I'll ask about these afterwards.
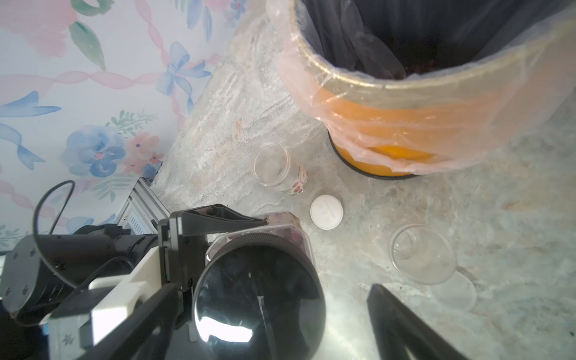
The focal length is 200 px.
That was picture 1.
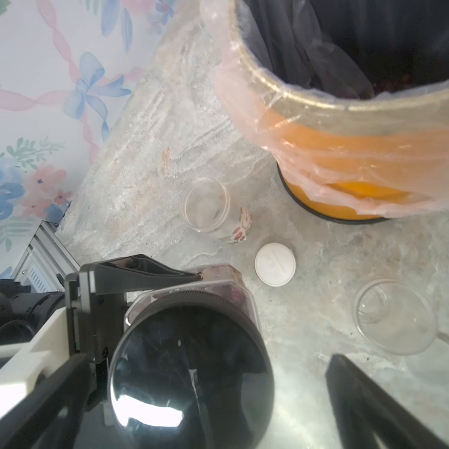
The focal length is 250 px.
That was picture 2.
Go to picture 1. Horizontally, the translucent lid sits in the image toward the right.
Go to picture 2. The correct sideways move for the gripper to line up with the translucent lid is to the right.
